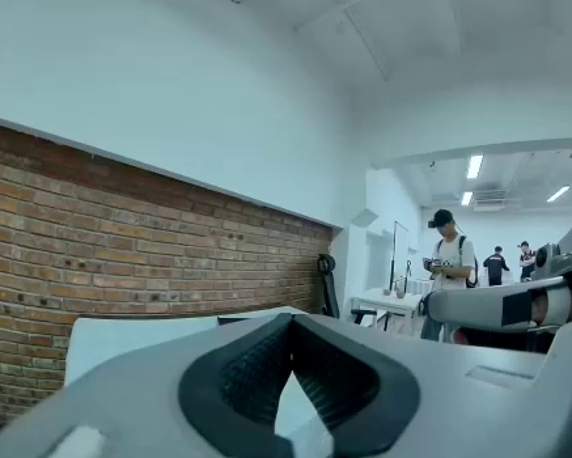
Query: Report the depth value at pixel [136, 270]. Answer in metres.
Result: 0.761 m
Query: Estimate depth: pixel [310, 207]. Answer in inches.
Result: 57.4 in
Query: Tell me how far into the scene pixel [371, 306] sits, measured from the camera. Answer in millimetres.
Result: 1710 mm
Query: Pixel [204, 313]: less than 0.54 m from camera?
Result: nope
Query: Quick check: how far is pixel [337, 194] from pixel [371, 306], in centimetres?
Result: 110.0 cm
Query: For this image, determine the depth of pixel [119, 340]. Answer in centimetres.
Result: 51.3 cm
